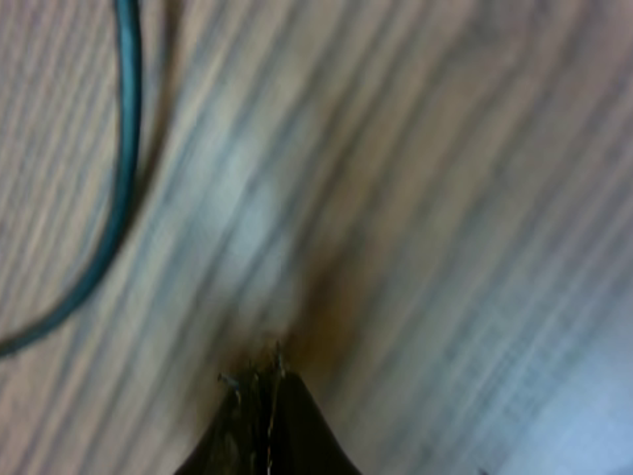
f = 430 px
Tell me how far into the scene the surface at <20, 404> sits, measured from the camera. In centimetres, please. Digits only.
10.8
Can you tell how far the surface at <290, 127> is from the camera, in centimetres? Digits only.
9.3
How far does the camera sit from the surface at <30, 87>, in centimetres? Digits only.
9.5
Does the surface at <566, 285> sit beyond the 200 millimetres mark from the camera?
No
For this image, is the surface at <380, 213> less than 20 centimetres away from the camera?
Yes
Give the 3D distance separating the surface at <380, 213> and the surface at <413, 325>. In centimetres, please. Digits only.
2.6
